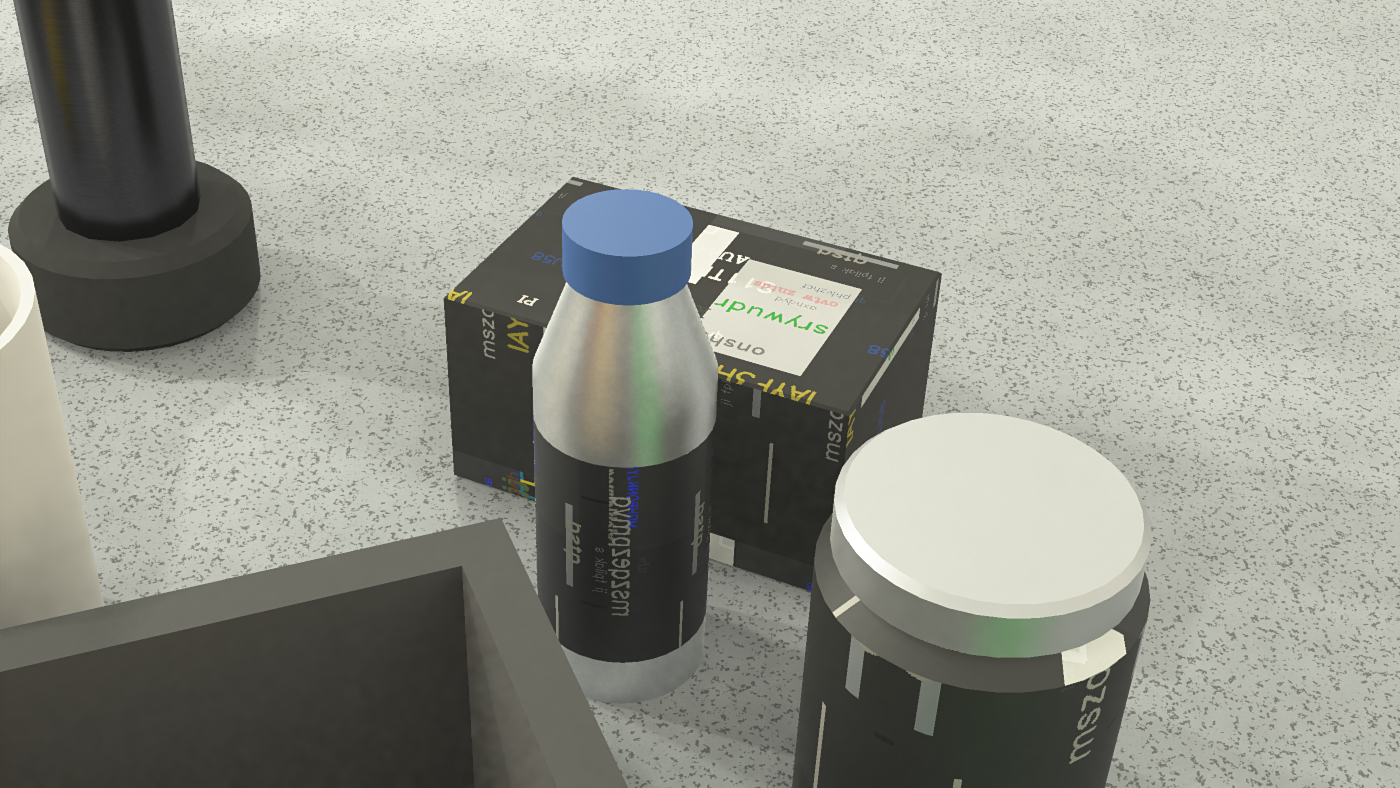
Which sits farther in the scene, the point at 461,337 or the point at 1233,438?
the point at 1233,438

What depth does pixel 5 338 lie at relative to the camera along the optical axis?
15.50 inches

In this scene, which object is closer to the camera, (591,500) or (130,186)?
(591,500)

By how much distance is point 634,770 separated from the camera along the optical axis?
448 mm

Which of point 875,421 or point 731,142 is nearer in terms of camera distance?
point 875,421

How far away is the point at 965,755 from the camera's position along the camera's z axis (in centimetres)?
37.6

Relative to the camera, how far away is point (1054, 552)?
37.0cm

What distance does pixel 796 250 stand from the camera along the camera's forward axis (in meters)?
0.527

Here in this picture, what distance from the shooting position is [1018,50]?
2.620ft

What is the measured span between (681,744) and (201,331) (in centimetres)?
23.6

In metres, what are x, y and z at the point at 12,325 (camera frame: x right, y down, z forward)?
(-0.154, -0.015, 0.398)

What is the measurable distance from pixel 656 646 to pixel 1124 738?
125mm

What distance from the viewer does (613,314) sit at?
0.405 metres

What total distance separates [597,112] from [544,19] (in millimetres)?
94

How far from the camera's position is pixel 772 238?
532mm

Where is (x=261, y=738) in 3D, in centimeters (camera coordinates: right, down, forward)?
(-10.0, 7.8, 40.3)

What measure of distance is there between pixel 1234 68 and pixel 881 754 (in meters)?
0.504

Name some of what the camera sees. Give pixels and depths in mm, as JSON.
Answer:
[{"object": "bottle", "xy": [625, 449], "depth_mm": 416}]
